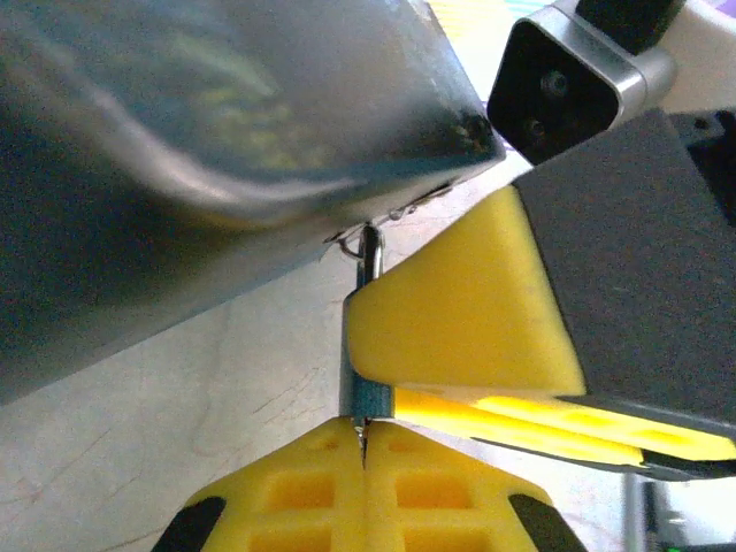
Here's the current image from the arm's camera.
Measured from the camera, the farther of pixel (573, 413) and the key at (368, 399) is the key at (368, 399).
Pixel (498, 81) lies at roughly 14.5 cm from the camera.
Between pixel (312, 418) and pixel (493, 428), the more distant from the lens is pixel (312, 418).
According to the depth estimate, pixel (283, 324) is 15.0 cm from the camera.
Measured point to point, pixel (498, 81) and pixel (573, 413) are 11.6 cm apart.
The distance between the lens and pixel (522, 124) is 14.8 cm.
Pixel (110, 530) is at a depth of 8.9 cm.
